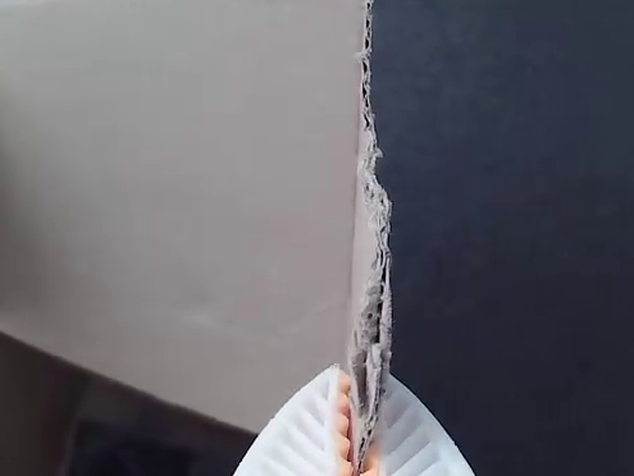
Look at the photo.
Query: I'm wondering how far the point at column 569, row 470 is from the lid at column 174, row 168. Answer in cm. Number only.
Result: 18.8
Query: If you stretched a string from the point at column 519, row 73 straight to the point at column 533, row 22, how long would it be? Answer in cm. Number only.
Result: 3.7
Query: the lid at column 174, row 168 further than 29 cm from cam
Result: No.
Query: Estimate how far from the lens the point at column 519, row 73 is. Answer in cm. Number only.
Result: 33.3
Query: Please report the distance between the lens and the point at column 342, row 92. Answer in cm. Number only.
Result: 15.5
